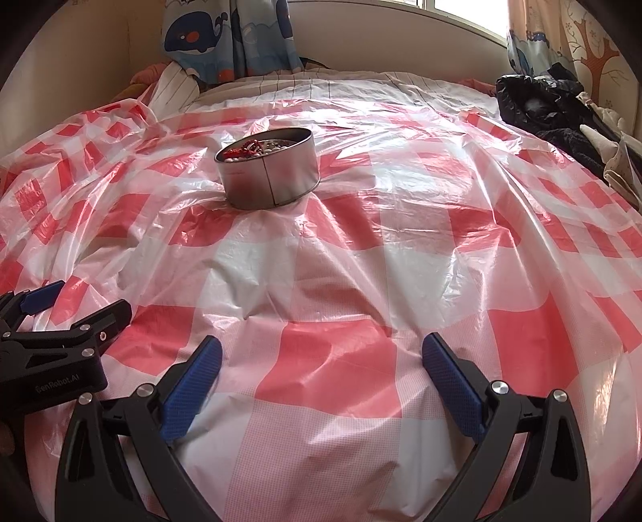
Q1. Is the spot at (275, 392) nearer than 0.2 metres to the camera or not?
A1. yes

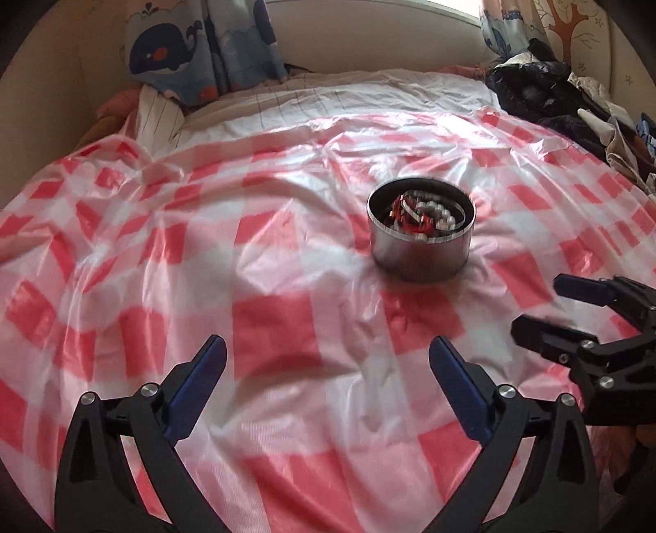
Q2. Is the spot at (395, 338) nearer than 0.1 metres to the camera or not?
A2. no

